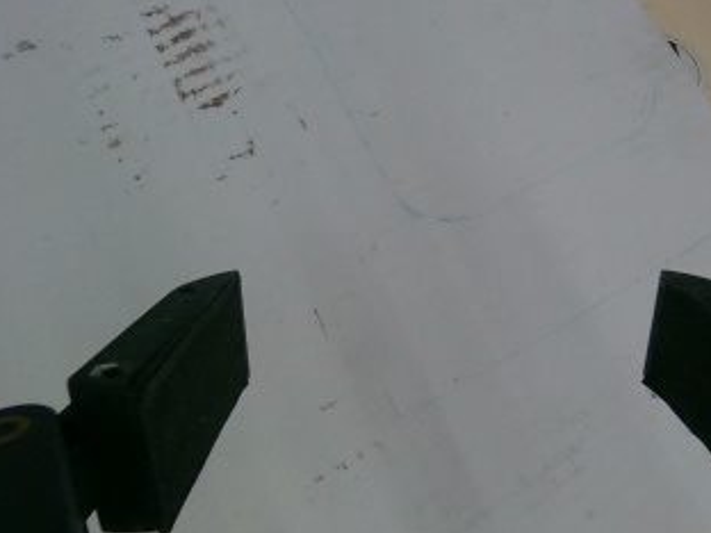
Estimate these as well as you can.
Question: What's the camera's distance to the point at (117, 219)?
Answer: 0.255 m

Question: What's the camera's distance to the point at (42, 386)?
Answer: 0.235 m

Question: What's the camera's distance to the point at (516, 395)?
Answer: 0.237 m

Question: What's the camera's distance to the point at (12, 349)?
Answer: 0.239 m

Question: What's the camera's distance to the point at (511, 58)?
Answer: 0.285 m

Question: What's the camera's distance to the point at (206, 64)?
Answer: 0.278 m

